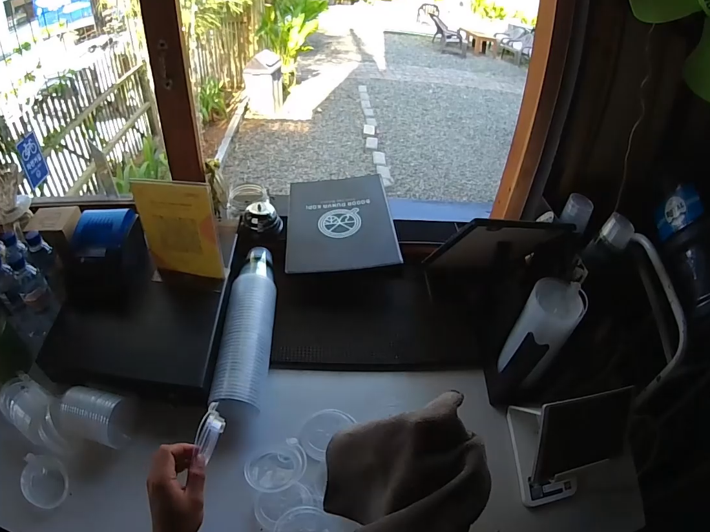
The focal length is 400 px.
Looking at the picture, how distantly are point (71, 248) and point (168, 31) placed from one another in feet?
1.541

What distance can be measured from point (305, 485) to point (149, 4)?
881 mm

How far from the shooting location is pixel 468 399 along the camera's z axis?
0.712m

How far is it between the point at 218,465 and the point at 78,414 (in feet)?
0.793

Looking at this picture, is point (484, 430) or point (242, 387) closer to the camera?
point (242, 387)

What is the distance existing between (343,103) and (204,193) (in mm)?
4164

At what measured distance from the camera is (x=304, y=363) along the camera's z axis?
2.446 feet

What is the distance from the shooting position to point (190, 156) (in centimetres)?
79.3

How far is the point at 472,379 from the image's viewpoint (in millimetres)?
746

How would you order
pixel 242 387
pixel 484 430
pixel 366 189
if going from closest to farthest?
pixel 242 387 → pixel 484 430 → pixel 366 189

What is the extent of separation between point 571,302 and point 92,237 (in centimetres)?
86.7

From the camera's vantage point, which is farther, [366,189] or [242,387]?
[366,189]

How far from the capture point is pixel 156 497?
359 millimetres

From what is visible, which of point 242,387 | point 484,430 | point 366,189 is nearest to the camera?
point 242,387

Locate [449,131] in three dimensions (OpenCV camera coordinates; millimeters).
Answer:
(1068, -1420, 4058)

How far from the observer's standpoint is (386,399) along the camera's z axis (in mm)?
689

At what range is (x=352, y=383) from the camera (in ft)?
2.372

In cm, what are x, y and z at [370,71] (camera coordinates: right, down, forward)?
(32.7, -282.1, 533.5)

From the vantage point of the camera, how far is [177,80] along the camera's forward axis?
2.209 ft

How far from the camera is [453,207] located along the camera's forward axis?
112.0cm

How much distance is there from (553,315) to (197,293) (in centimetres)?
63.3

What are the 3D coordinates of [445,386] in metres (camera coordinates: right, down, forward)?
(0.179, 0.230, 0.731)
